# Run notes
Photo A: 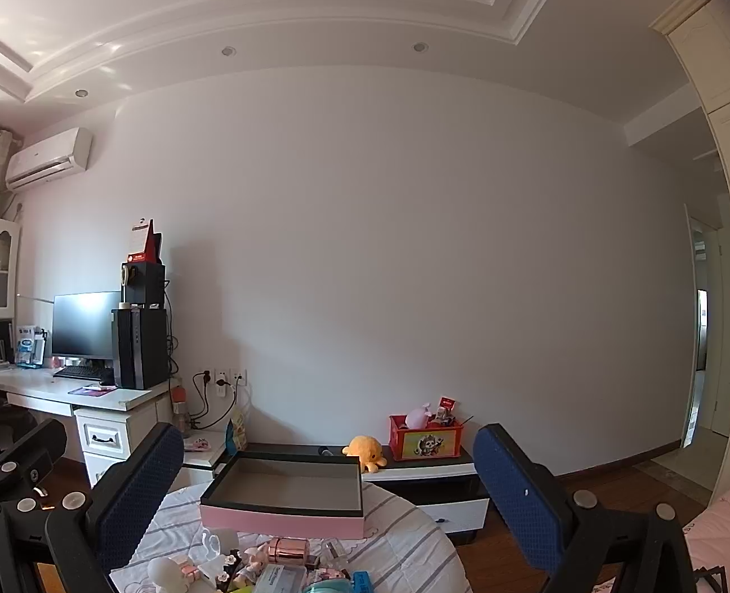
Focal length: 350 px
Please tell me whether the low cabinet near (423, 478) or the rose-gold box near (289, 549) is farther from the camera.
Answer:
the low cabinet
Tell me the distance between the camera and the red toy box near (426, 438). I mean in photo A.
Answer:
1.50 m
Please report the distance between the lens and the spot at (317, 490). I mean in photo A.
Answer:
0.63 m
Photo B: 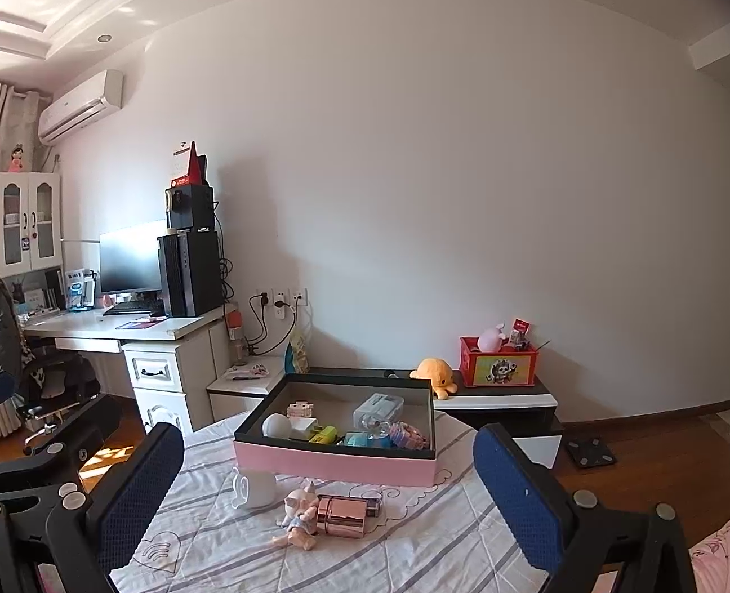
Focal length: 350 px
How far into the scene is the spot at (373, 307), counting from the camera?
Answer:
1.62 m
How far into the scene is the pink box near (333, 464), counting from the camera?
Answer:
0.42 m
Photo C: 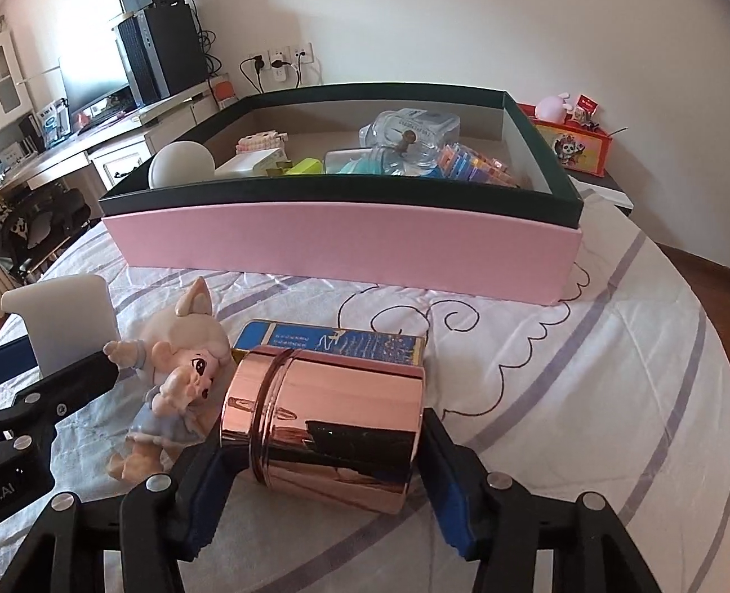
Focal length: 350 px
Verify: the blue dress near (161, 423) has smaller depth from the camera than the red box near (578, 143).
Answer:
yes
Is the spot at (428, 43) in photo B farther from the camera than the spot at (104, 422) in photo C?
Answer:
yes
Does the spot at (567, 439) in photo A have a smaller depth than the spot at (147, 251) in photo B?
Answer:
no
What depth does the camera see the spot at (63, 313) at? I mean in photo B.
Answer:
1.62 m
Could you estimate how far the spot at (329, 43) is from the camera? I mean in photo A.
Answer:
1.59 m
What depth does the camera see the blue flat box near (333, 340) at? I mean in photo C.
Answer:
0.14 m
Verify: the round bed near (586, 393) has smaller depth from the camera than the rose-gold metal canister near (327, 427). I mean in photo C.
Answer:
no
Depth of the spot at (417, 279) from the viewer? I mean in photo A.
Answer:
1.77 m
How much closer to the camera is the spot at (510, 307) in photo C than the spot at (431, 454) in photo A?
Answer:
1.33 m
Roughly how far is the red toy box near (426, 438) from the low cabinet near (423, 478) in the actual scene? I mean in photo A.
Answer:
0.21 m
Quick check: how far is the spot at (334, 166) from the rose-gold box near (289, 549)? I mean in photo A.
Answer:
1.75 m
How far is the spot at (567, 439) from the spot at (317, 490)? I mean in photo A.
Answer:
1.87 m
